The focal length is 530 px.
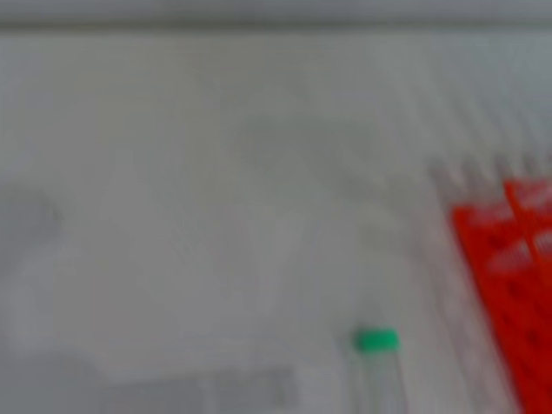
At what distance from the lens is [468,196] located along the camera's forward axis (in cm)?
43.1

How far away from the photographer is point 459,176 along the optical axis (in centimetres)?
43.9

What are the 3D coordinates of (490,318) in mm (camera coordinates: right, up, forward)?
(155, -81, 388)

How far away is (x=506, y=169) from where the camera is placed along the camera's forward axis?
17.91 inches

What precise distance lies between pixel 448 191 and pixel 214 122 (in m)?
0.194

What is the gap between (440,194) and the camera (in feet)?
1.397

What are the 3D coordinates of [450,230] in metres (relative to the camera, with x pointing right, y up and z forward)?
(0.135, -0.018, 0.413)

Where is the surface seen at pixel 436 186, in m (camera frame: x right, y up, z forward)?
(0.129, 0.016, 0.428)

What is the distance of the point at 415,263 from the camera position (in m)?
0.392

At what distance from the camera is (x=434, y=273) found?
39.3 centimetres

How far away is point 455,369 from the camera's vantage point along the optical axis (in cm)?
36.4

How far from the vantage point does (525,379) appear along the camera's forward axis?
14.32 inches

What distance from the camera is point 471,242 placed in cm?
40.6
